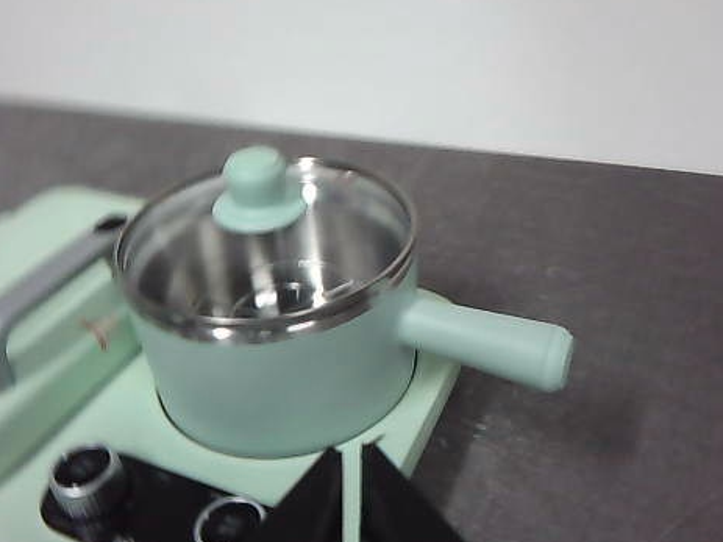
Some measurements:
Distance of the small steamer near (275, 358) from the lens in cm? The small steamer near (275, 358) sits about 32 cm away.
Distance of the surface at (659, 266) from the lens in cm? The surface at (659, 266) sits about 57 cm away.
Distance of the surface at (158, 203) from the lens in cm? The surface at (158, 203) sits about 39 cm away.
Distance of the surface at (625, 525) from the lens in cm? The surface at (625, 525) sits about 38 cm away.
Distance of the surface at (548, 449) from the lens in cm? The surface at (548, 449) sits about 42 cm away.
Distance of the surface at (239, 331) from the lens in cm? The surface at (239, 331) sits about 31 cm away.
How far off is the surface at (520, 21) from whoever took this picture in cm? I'd say 68 cm.
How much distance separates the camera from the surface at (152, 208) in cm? Maybe 39 cm.
